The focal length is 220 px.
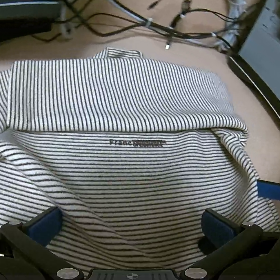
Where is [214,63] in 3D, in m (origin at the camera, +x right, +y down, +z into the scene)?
(0.157, -0.162, 0.423)

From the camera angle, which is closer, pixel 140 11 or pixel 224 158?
pixel 224 158

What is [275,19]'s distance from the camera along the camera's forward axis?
336 mm

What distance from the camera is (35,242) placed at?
0.073 m

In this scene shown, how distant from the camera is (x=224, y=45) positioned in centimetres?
45.8

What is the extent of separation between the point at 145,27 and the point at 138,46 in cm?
5.0

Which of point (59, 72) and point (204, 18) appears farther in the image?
point (204, 18)

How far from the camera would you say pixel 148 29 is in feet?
1.347

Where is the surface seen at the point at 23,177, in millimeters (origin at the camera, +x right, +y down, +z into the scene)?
(-88, 27, 146)

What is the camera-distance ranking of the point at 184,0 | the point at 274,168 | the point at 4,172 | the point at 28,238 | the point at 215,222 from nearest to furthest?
the point at 28,238 → the point at 215,222 → the point at 4,172 → the point at 274,168 → the point at 184,0

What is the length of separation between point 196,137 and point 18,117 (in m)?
0.180

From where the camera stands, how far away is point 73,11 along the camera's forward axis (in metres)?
0.272

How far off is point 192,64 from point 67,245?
36.4 cm

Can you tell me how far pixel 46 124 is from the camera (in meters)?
0.188

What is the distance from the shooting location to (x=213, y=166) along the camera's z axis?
21.1cm

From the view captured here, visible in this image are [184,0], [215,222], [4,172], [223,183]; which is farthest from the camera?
[184,0]

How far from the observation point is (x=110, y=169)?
0.179m

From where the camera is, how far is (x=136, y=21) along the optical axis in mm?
366

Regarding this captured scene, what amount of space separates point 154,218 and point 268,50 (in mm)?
376

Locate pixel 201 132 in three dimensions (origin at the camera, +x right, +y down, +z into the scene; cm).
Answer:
(6.9, -0.9, 23.5)

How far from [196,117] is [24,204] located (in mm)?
185

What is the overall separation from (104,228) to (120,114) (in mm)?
113

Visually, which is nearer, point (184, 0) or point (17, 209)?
point (17, 209)
